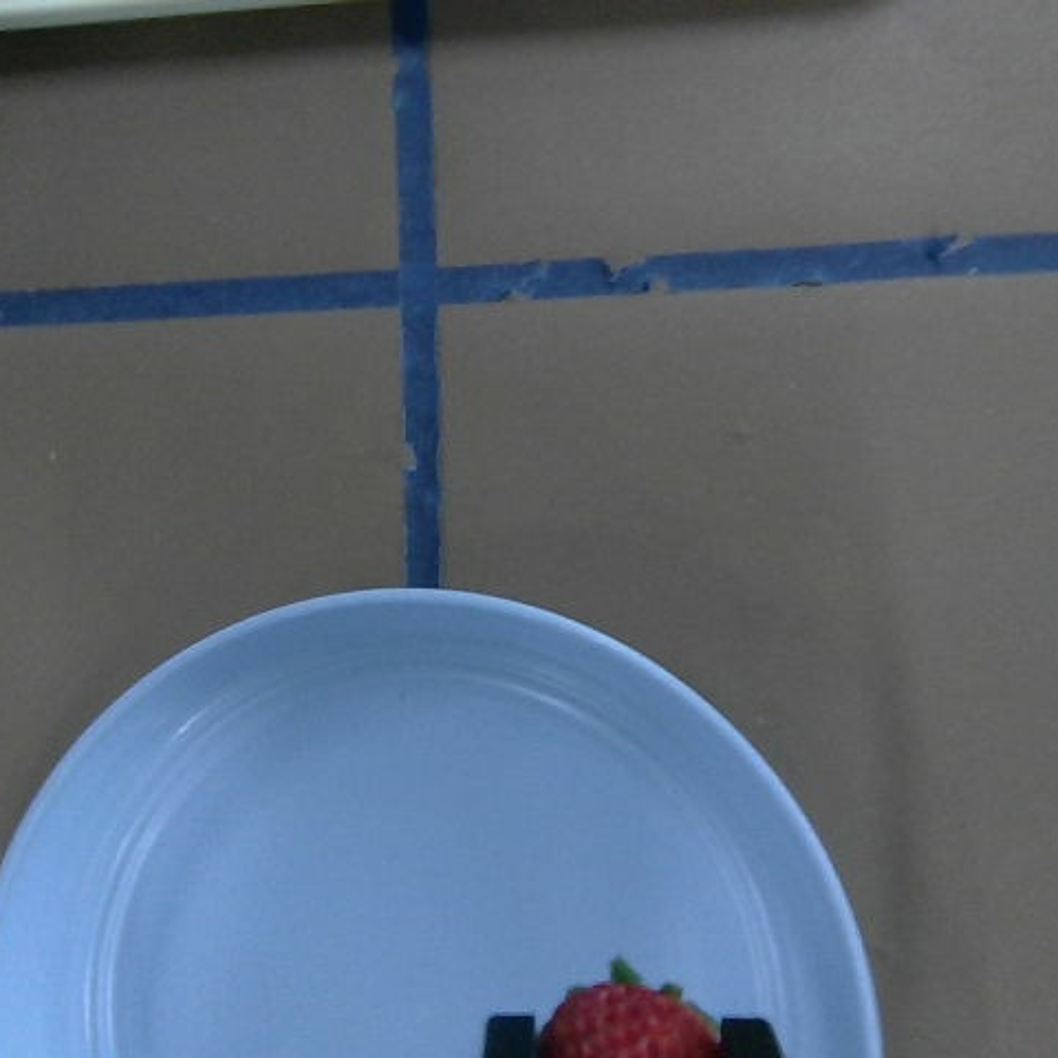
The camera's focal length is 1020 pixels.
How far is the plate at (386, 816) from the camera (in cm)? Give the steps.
Actual size ≈ 18.0 cm
Edges: (23, 823), (807, 823)
Size in pixels = 807 − 23 = 784 px
Depth = focal length × actual size ÷ size in pixels = 1020 × 18.0 ÷ 784 = 23.4 cm
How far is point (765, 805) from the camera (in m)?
0.23
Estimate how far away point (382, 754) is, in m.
0.25
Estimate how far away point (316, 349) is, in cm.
26.4
